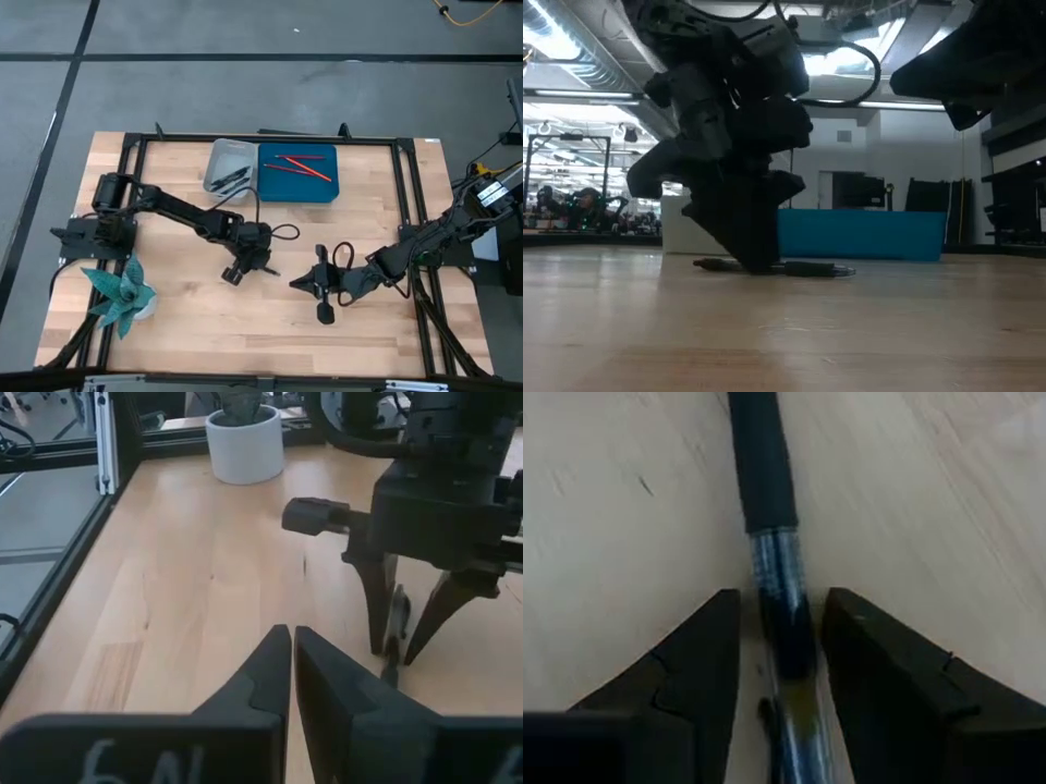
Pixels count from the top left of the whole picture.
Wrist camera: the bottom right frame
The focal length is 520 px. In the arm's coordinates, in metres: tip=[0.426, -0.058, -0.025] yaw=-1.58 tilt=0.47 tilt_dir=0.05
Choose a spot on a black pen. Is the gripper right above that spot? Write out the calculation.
Black pen: at (762, 453)
Where the gripper would land: (785, 612)
Offset right in the picture ≈ -0.004 m
Offset up in the picture ≈ 0.028 m
Picture right, in the arm's axes = (cos(yaw), sin(yaw)) = (cos(-1.58), sin(-1.58)) = (-0.009, -1.000)
Picture up, in the arm's axes = (-sin(yaw), cos(yaw)) = (1.000, -0.009)
Move = offset right · picture right + offset up · picture up = -0.004 · (-0.009, -1.000) + 0.028 · (1.000, -0.009) = (0.028, 0.004) m
Goal = tip + move = (0.426, -0.058) + (0.028, 0.004) = (0.454, -0.054) m
Length of the move = √(0.028² + 0.004²) = 0.028 m
Lined up (within 0.02 m)? 0.028 ≥ 0.02, so no
